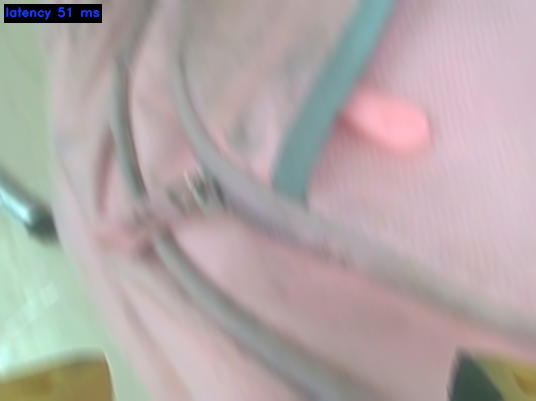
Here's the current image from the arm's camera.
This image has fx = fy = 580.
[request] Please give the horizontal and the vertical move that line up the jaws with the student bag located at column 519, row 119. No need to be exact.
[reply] 6 centimeters to the right; 2 centimeters up
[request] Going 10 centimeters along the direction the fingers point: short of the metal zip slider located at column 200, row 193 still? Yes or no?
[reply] no
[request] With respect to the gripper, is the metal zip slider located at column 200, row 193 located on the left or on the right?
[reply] left
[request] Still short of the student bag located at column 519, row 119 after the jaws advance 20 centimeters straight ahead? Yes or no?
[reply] no
